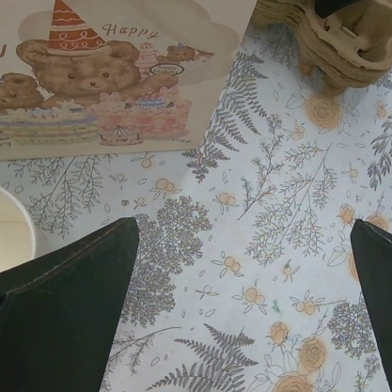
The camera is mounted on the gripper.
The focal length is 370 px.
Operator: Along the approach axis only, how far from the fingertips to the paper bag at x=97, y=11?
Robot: about 80 millimetres
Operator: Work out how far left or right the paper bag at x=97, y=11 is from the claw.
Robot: 66 millimetres to the left
